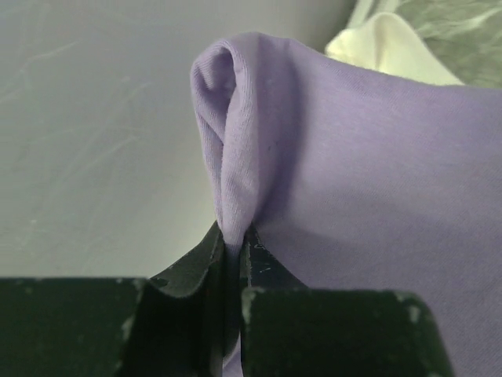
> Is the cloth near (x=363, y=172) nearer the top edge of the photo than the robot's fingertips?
yes
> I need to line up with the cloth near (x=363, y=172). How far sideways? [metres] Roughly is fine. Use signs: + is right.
0.06
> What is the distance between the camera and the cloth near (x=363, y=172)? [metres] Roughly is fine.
0.14
